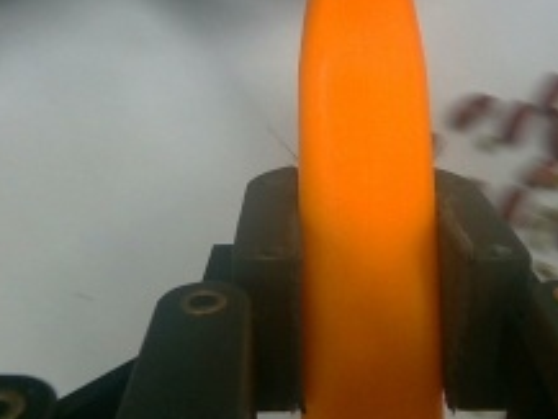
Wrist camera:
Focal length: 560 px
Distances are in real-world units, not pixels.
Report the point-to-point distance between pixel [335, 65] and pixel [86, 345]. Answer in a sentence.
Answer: That's roughly 15.2 cm.
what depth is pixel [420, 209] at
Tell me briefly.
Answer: Depth: 8.3 cm.
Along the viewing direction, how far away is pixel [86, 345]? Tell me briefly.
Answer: Roughly 19.3 cm.
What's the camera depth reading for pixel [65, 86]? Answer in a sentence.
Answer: I'd say 21.9 cm.
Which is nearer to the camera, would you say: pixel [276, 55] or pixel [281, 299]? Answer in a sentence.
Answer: Pixel [281, 299] is closest.
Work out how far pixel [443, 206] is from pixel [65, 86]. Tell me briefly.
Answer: About 17.5 cm, straight-line.
